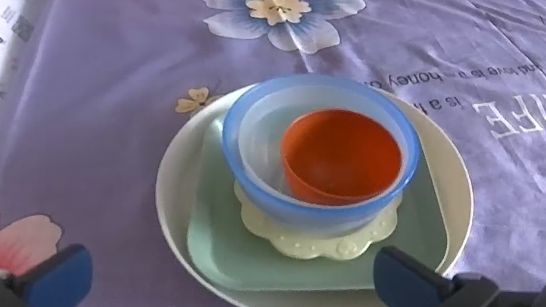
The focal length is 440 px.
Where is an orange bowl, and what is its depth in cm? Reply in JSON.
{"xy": [339, 158], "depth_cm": 24.0}
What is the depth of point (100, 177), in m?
0.298
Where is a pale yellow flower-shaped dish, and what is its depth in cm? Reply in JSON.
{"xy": [321, 245], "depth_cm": 22.7}
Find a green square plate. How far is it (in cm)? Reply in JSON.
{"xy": [226, 259], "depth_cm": 23.4}
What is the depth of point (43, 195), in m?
0.291
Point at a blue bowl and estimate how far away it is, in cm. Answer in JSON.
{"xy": [257, 176], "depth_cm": 21.8}
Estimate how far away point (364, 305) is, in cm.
19.9
